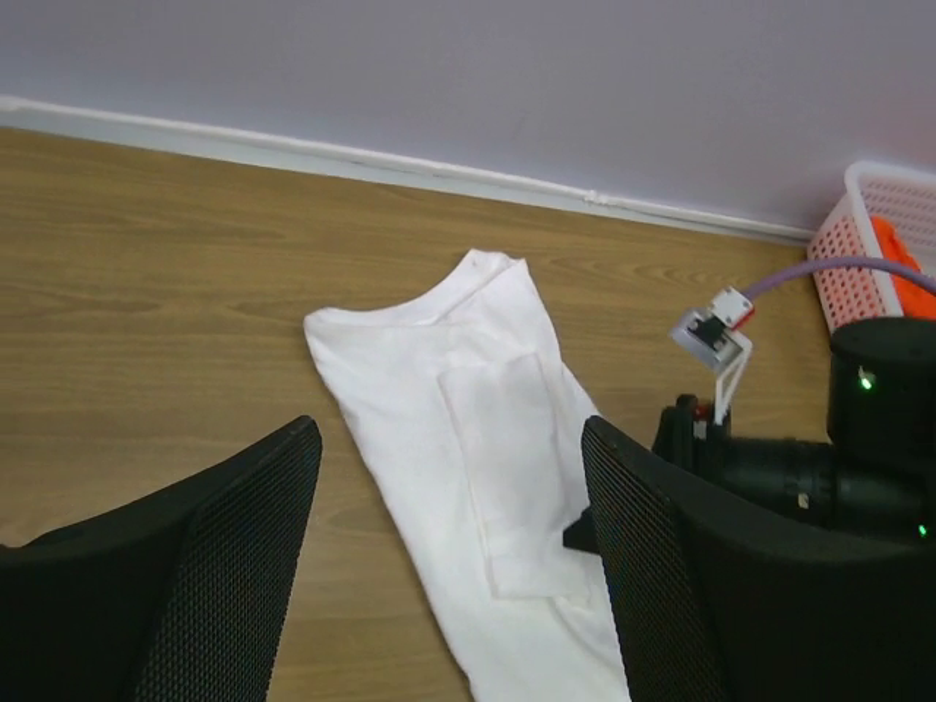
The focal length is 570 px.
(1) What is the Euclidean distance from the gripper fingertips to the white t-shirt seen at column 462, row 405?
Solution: approx. 32 cm
